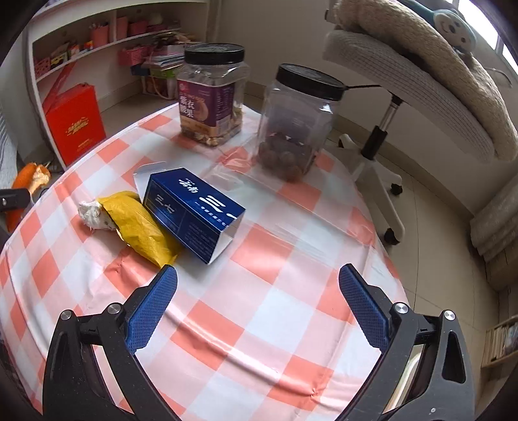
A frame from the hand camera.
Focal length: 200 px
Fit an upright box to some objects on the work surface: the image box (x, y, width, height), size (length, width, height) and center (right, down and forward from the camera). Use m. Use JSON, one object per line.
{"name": "blue box", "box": [142, 168, 103, 96], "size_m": [0.110, 0.068, 0.055], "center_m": [-0.072, 0.002, 0.211]}

